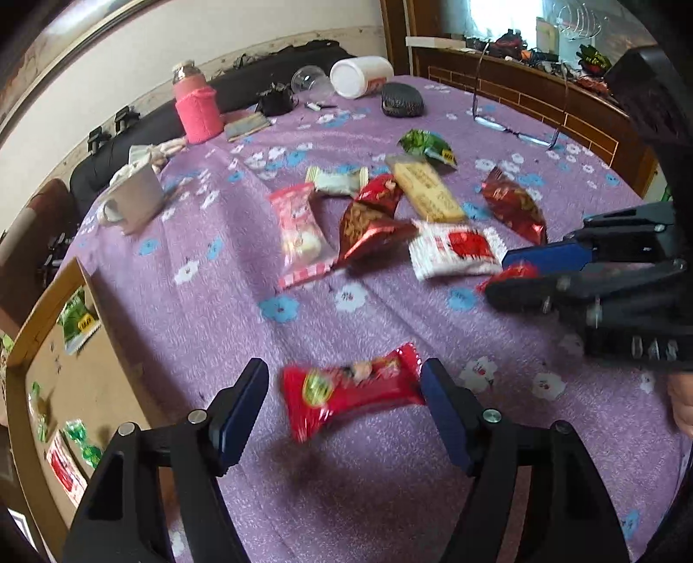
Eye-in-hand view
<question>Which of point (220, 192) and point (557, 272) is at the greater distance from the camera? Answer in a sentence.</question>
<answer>Seen from the camera, of point (220, 192) and point (557, 272) the further one is point (220, 192).</answer>
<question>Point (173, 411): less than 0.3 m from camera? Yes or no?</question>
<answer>yes</answer>
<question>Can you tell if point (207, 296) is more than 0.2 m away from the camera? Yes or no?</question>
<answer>no</answer>
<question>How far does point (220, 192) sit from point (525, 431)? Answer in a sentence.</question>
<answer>The Euclidean distance from point (525, 431) to point (220, 192) measures 0.310 m.</answer>
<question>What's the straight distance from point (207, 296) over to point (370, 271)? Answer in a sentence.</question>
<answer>The Euclidean distance from point (207, 296) to point (370, 271) measures 0.115 m.</answer>
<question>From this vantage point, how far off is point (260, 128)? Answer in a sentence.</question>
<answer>Along the camera's viewing axis, point (260, 128) is 0.375 m out.</answer>
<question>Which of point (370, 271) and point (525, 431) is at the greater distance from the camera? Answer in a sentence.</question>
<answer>Seen from the camera, of point (370, 271) and point (525, 431) the further one is point (370, 271).</answer>
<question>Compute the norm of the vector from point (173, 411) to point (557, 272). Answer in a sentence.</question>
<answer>Between point (173, 411) and point (557, 272), the distance is 0.218 m.</answer>
